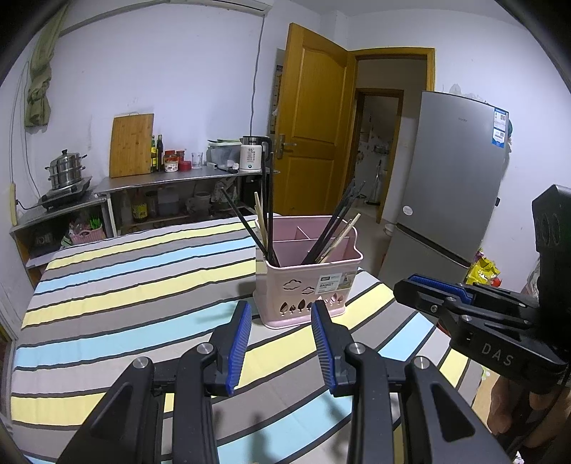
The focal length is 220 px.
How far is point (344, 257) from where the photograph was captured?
0.36 meters

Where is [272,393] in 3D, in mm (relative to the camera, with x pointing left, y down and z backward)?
(13, 173, -223)

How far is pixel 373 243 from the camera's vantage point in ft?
7.75

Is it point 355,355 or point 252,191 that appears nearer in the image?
point 355,355

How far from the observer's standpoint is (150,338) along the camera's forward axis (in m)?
0.26

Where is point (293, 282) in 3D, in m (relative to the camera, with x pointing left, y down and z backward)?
(-0.014, 0.044, -0.291)

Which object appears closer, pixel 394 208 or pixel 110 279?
pixel 110 279

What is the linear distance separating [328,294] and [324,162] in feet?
5.68

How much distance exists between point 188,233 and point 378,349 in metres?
0.52

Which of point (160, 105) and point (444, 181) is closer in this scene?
point (444, 181)

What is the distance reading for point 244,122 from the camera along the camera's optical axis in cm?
157.5

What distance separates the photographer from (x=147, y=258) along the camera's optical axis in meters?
0.43

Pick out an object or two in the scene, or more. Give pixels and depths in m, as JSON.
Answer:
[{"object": "metal counter", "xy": [179, 178], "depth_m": 1.116}, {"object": "orange door", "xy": [309, 118], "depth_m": 1.508}, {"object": "pink utensil basket", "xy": [304, 275], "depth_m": 0.291}, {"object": "grey fridge", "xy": [453, 170], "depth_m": 0.755}, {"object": "striped tablecloth", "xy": [125, 286], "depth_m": 0.342}]

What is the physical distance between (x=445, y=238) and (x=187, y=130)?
1.79 metres

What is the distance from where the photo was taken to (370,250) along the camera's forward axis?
219.8cm

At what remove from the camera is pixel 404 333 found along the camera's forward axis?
319 mm

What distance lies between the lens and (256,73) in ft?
4.56

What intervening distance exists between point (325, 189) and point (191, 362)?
205.7 centimetres
